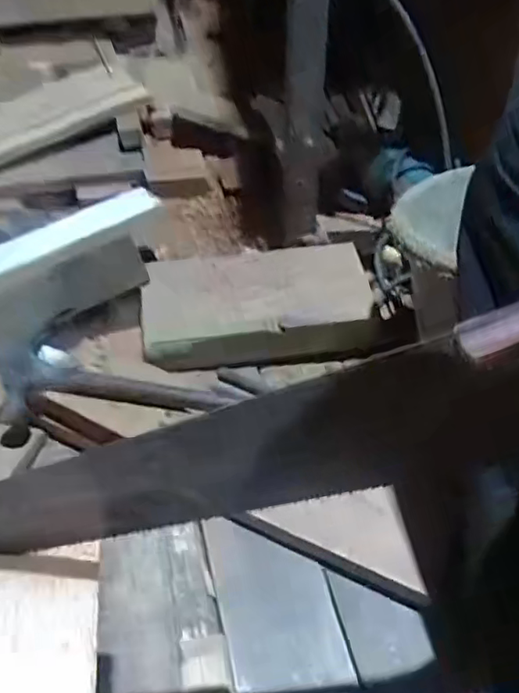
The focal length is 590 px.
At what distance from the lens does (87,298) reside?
0.731 meters

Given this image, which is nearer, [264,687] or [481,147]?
[264,687]

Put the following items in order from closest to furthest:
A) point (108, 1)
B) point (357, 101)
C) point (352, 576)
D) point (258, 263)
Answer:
1. point (352, 576)
2. point (258, 263)
3. point (357, 101)
4. point (108, 1)

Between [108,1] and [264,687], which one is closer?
[264,687]

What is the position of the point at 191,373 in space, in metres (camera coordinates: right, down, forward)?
(-0.080, 0.035, 0.717)

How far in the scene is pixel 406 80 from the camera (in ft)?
3.449

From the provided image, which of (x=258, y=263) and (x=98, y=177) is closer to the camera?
(x=258, y=263)

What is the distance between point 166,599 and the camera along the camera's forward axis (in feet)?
1.703

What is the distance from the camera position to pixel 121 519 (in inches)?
12.34

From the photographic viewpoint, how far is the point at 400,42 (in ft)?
3.199

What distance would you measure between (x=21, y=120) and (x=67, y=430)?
0.531 metres

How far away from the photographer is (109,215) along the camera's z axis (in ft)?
2.576

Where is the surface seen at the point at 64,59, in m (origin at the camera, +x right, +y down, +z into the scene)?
(-0.353, -0.520, 1.226)

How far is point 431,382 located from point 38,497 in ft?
0.650

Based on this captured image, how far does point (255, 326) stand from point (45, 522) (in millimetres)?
422

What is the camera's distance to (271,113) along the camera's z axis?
112.1cm

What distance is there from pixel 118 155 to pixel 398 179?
0.414m

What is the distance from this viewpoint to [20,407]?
1.962 ft

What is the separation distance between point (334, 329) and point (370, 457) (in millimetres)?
419

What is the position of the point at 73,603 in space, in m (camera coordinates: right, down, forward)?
(-0.101, 0.141, 0.317)

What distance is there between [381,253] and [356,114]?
1.248ft

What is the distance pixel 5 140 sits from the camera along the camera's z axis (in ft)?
3.067

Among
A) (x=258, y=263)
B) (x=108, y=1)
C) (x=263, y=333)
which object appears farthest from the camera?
(x=108, y=1)
